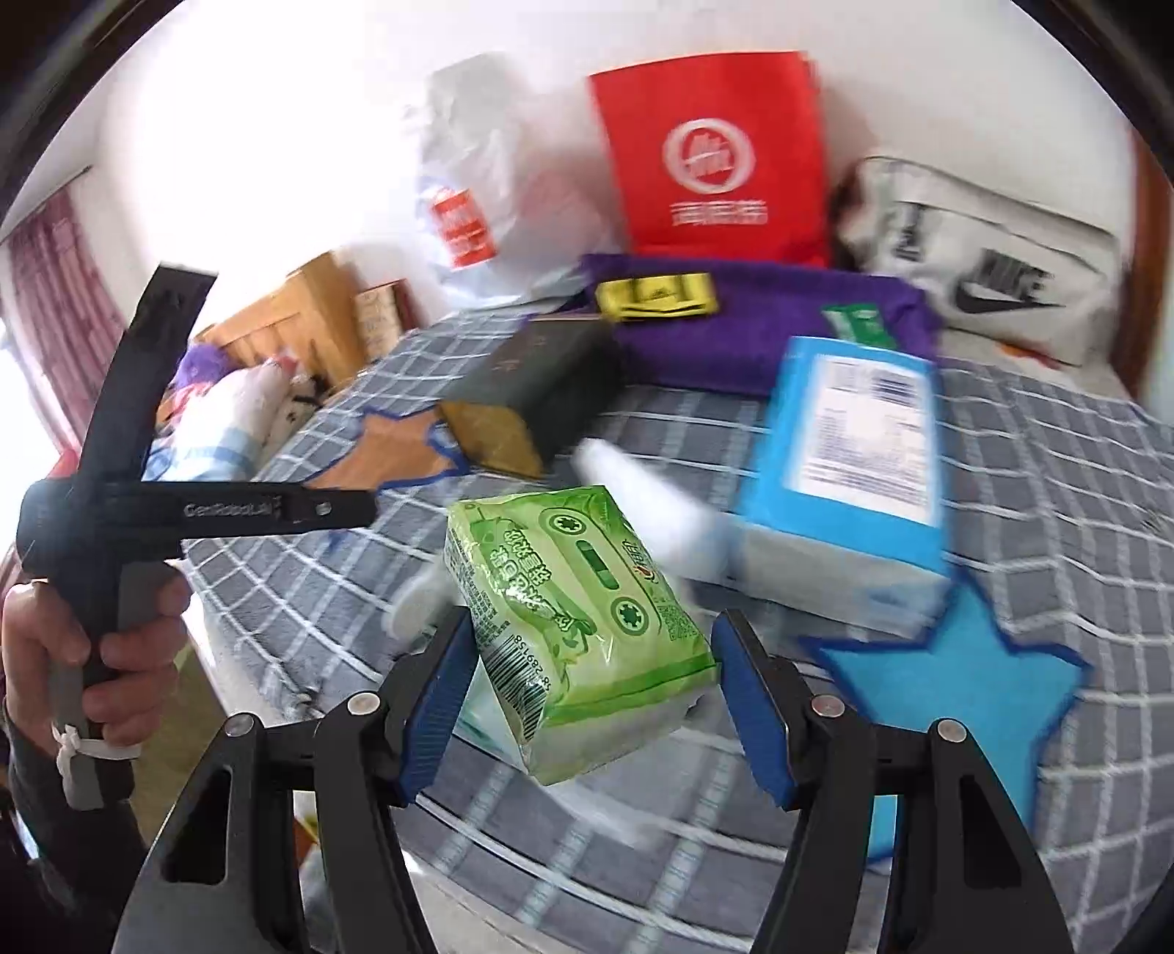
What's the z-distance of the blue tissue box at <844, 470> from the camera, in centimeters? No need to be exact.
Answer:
About 17 cm.
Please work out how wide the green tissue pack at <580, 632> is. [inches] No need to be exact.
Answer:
Maybe 2 in.
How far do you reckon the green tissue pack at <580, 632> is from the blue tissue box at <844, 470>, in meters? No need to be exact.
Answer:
Roughly 0.14 m.
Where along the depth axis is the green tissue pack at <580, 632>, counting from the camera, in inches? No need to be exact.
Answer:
The depth is 4 in.
